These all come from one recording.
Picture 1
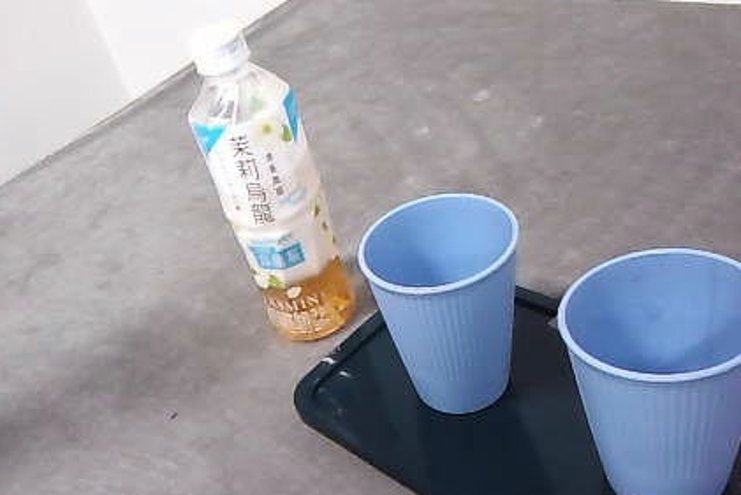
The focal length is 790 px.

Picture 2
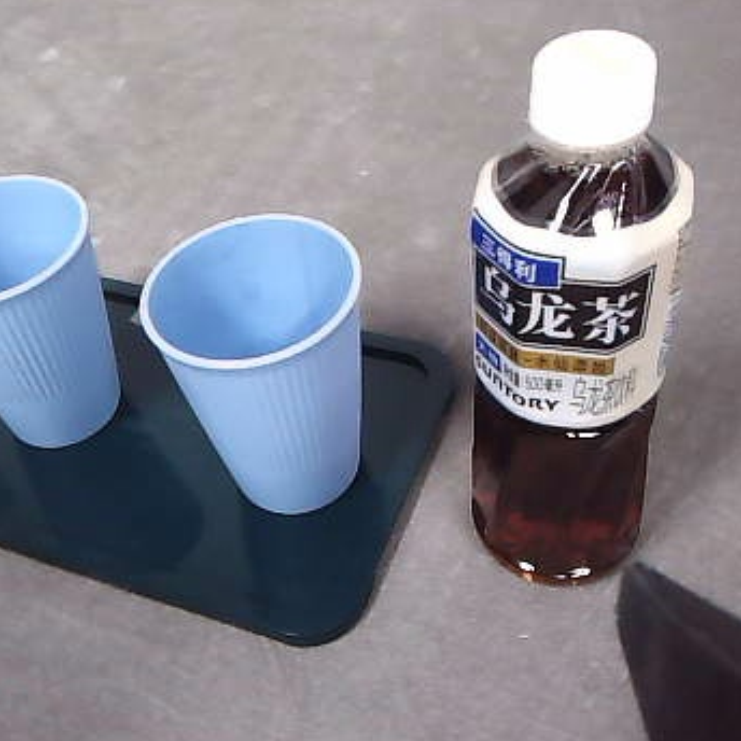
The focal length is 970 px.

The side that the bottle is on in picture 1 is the left.
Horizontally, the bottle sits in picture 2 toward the right.
